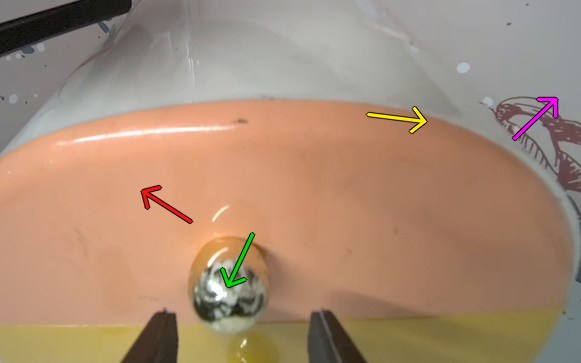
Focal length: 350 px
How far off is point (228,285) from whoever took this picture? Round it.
Somewhere near 4 in.
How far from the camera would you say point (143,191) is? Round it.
About 3 in.
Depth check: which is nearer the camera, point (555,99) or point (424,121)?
Should be point (424,121).
